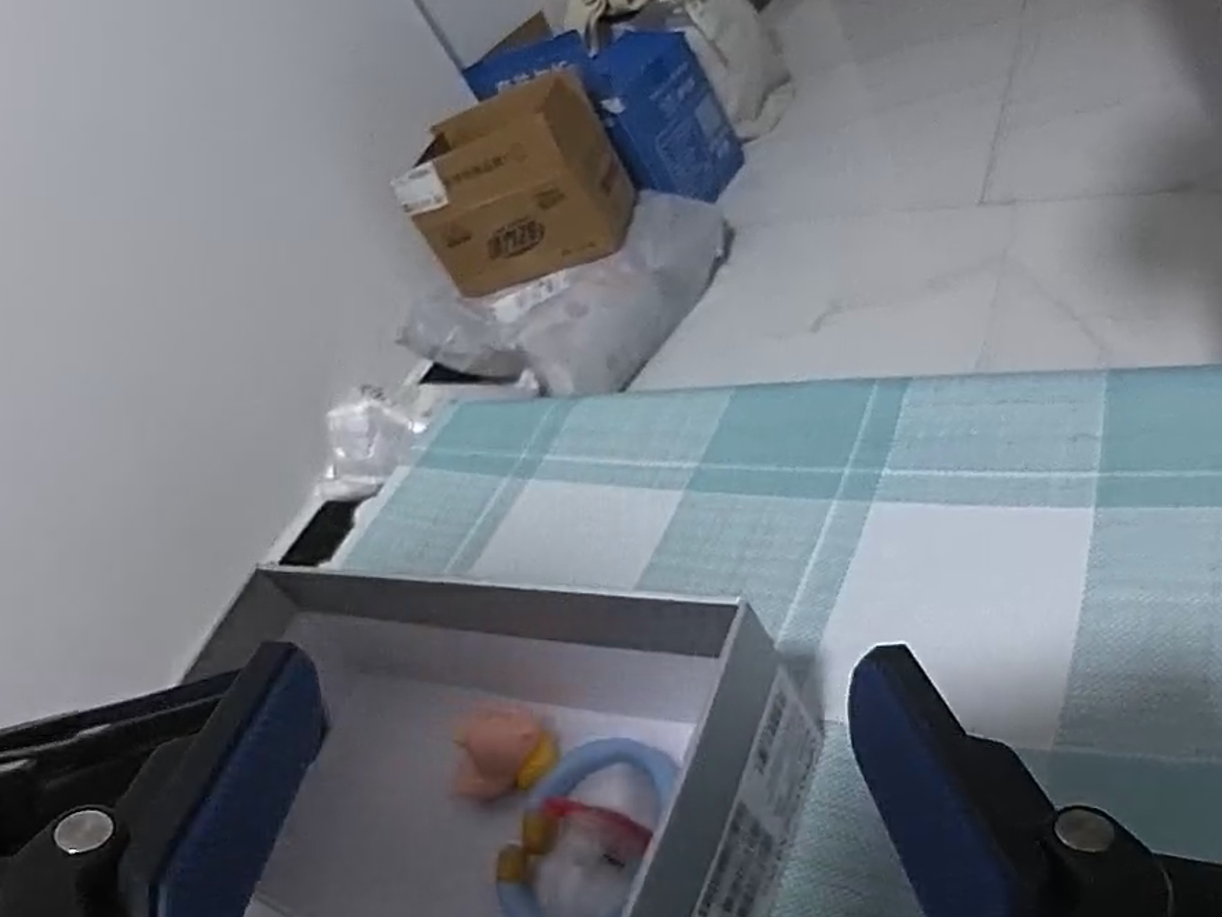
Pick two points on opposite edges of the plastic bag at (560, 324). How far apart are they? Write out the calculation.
Real size ≈ 41.5 cm
Opposite edges: (462, 370), (724, 249)
Apparent size = √((724 − 462)² + (370 − 249)²) = 289 px
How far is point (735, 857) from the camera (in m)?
0.160
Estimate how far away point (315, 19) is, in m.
1.092
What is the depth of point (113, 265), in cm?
90.6
